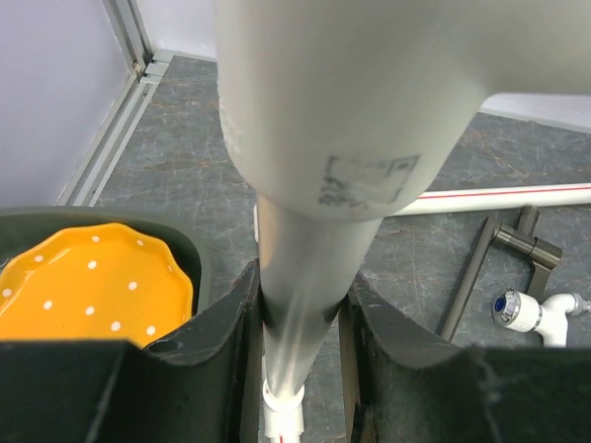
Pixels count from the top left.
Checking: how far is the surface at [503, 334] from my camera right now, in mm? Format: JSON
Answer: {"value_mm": 396}
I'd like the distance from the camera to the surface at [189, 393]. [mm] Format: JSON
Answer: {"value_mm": 50}
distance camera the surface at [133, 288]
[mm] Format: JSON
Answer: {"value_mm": 370}
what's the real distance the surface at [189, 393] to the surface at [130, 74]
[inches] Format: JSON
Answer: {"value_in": 25.1}
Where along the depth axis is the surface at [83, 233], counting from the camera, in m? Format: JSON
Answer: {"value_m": 0.381}
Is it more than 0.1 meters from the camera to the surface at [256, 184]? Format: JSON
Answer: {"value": false}
